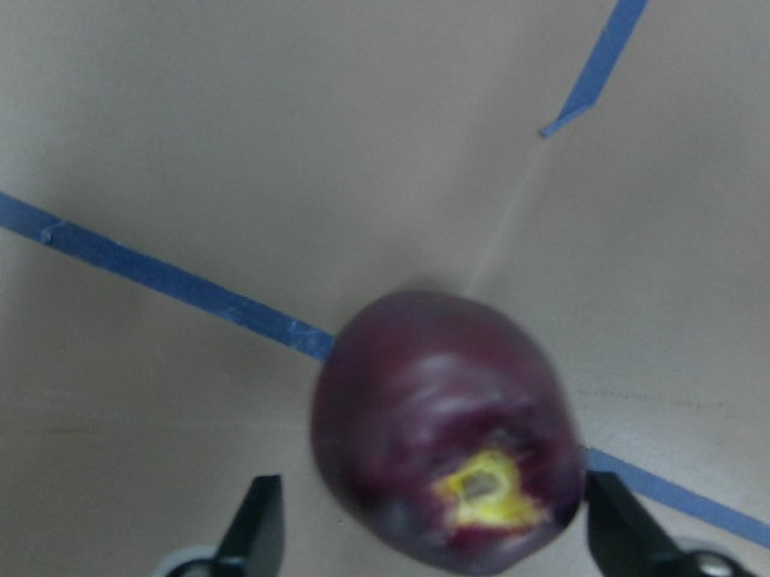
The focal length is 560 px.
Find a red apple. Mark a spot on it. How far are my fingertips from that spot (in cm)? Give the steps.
Where the fingertips would meet: at (431, 490), depth ~ 16.0 cm
Red apple: at (445, 439), depth ~ 13.5 cm
Forward = object depth - fingertip depth = 13.5 - 16.0 = -2.5 cm
Right of the fingertips ~ 0.1 cm
Down from the fingertips ~ -2.1 cm
Straight-line distance = sqrt(forward**2 + right**2 + down**2) = sqrt((-2.5)**2 + 0.1**2 + (-2.1)**2) = 3.3 cm
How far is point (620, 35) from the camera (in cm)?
19.2
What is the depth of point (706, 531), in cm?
23.5
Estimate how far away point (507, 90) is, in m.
0.19
